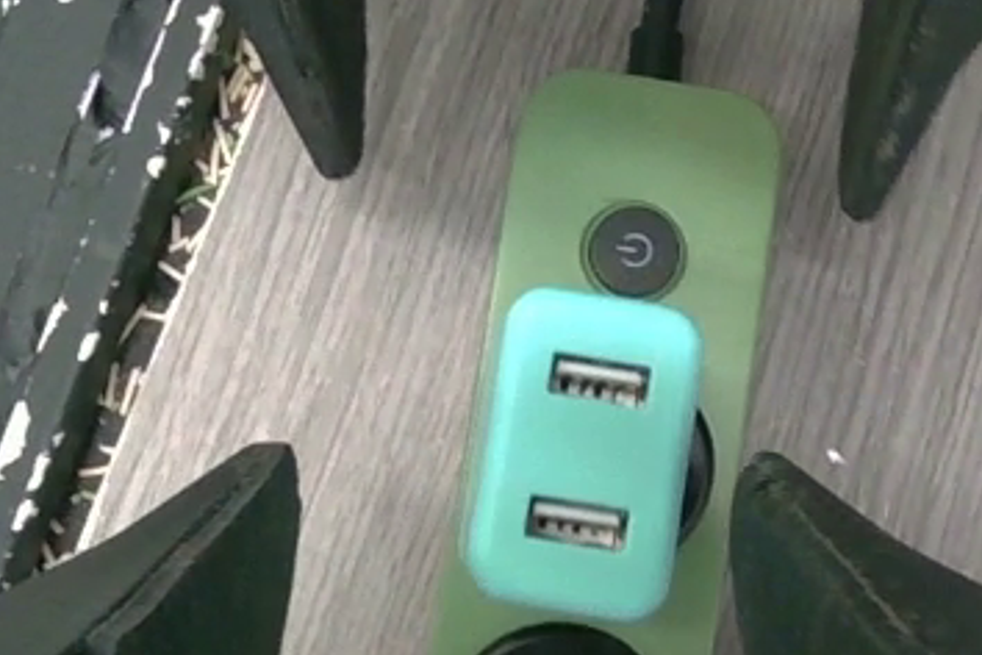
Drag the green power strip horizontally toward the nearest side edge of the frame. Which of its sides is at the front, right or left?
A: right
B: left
A
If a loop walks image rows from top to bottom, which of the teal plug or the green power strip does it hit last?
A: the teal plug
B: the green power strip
A
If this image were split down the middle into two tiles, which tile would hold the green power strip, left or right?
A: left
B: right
B
